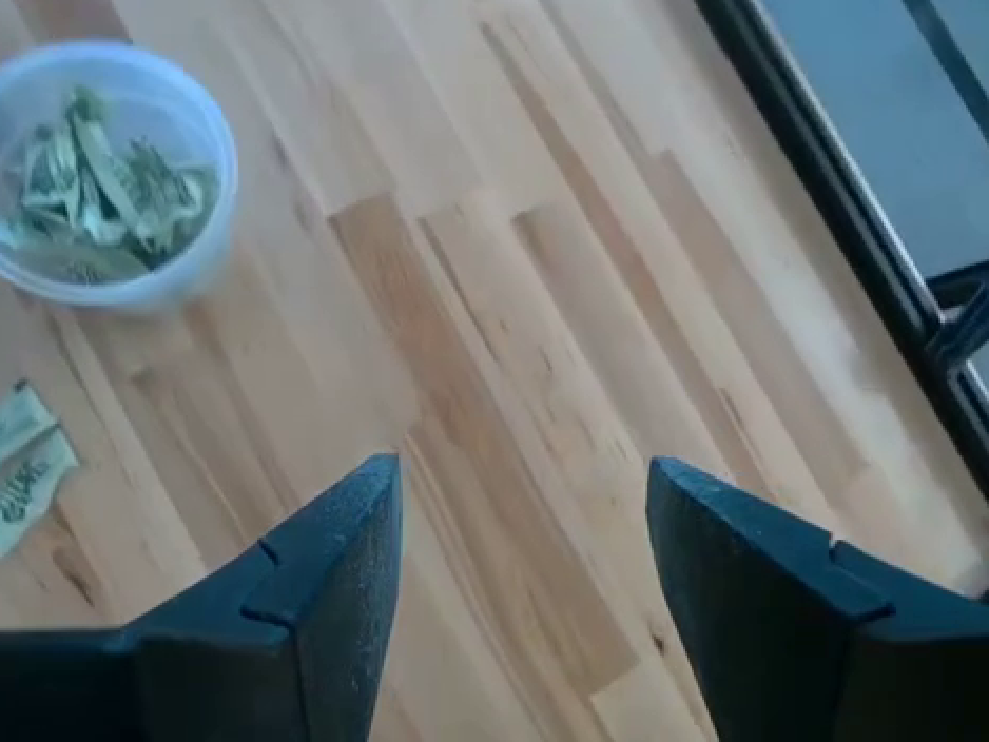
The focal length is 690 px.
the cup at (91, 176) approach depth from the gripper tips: 19.3 centimetres
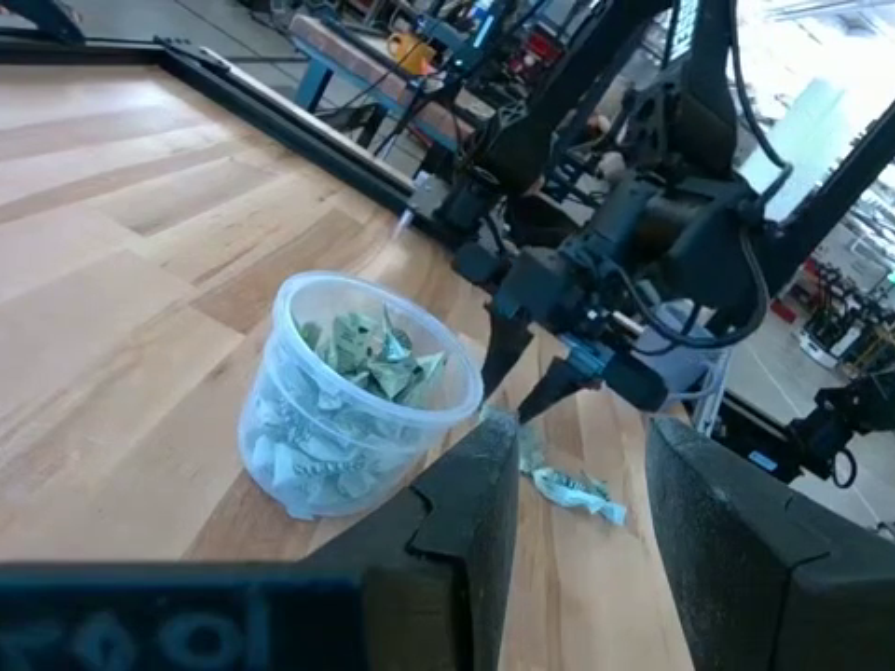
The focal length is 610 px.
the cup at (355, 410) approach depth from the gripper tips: 12.6 centimetres
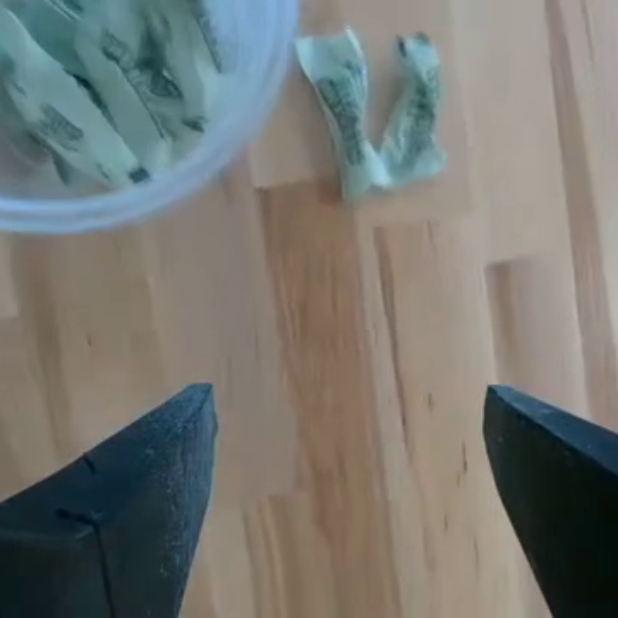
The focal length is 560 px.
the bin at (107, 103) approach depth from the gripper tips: 8.0 centimetres
